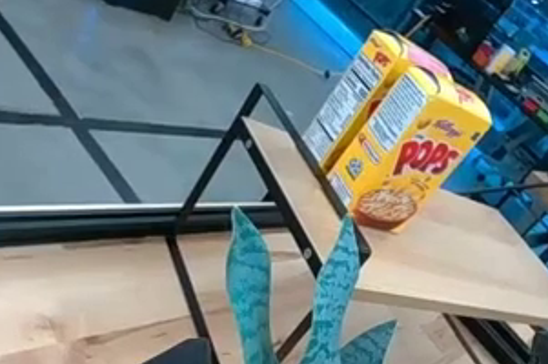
Of the right or left border of the picture, which does the yellow box at column 428, row 124 sit nearer to?
=> right
To grab the yellow box at column 428, row 124, should the gripper move toward the left or right side of the image?
=> right
